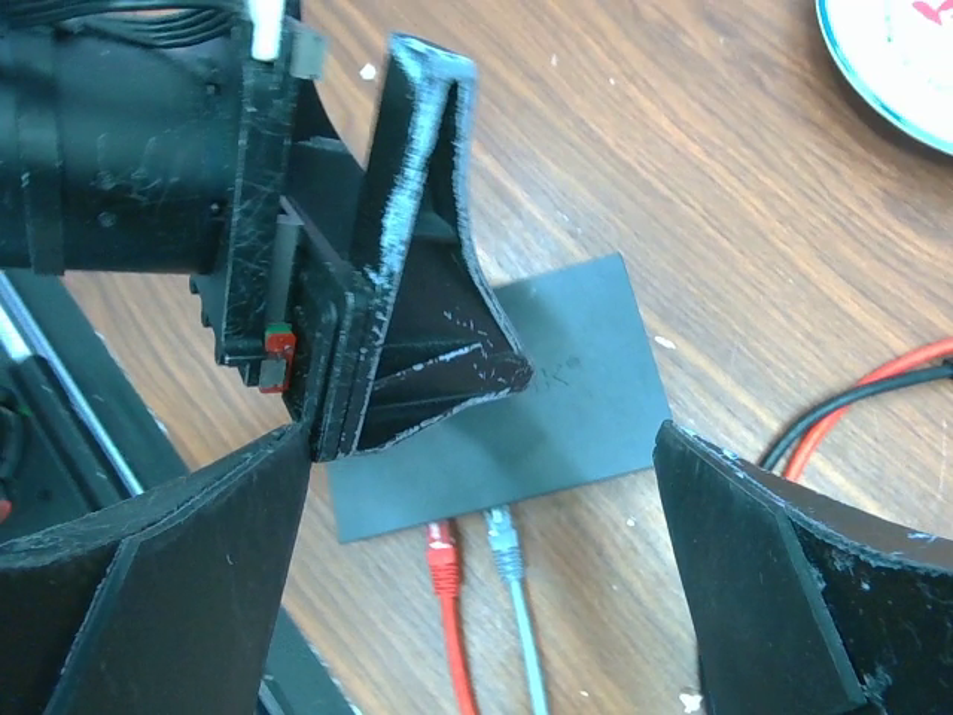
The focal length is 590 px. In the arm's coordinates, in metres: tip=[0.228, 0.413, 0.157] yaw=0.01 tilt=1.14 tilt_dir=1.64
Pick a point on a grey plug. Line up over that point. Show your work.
Grey plug: pixel (504, 536)
Going straight down, the gripper lands at: (517, 474)
Error right in the image ≈ -0.007 m
Error up in the image ≈ -0.027 m
Image right, in the arm's axes = (cos(yaw), sin(yaw)) = (cos(0.01), sin(0.01)) = (1.000, 0.010)
Image up, in the arm's axes = (-sin(yaw), cos(yaw)) = (-0.010, 1.000)
Move = error right · image right + error up · image up = -0.007 · (1.000, 0.010) + (-0.027) · (-0.010, 1.000) = (-0.007, -0.027) m
Target = tip + move = (0.228, 0.413) + (-0.007, -0.027) = (0.221, 0.386) m
Length of the move = √((-0.007)² + (-0.027)²) = 0.028 m
Already lined up (within 0.02 m)? 0.028 ≥ 0.02, so no
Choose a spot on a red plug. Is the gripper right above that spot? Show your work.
Red plug: pixel (442, 548)
Going straight down, the gripper lands at: (517, 474)
Error right in the image ≈ -0.035 m
Error up in the image ≈ -0.032 m
Image right, in the arm's axes = (cos(yaw), sin(yaw)) = (cos(0.01), sin(0.01)) = (1.000, 0.010)
Image up, in the arm's axes = (-sin(yaw), cos(yaw)) = (-0.010, 1.000)
Move = error right · image right + error up · image up = -0.035 · (1.000, 0.010) + (-0.032) · (-0.010, 1.000) = (-0.035, -0.032) m
Target = tip + move = (0.228, 0.413) + (-0.035, -0.032) = (0.193, 0.381) m
Length of the move = √((-0.035)² + (-0.032)²) = 0.047 m
Lined up (within 0.02 m)? 0.047 ≥ 0.02, so no
